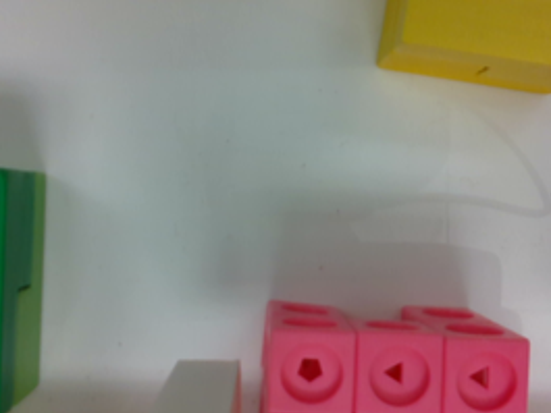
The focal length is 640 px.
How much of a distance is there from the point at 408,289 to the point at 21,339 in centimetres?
10.2

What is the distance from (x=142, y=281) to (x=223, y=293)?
2.2 centimetres

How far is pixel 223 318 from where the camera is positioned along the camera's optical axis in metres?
0.175

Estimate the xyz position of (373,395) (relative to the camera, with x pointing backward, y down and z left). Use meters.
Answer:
(-0.138, 0.041, -0.021)

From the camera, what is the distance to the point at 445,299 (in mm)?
178

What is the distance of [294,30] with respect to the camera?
0.579ft

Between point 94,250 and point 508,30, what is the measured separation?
0.389 ft

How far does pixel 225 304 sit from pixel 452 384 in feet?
0.212

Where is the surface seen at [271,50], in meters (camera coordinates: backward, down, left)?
(-0.176, -0.043, 0.001)

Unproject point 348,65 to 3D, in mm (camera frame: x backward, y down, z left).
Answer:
(-177, -39, -20)

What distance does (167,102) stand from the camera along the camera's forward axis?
175mm

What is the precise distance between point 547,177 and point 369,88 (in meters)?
0.056

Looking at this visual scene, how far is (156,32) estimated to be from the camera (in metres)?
0.175

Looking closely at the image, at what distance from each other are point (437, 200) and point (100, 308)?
97 millimetres

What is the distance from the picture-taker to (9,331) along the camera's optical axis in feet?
0.491

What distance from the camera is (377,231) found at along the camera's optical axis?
0.581ft

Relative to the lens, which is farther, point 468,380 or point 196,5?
point 196,5

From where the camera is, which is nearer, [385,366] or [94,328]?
[385,366]

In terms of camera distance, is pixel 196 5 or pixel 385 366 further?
pixel 196 5

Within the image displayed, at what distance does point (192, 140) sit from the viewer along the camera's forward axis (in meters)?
0.175

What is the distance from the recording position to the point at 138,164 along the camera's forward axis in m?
0.174
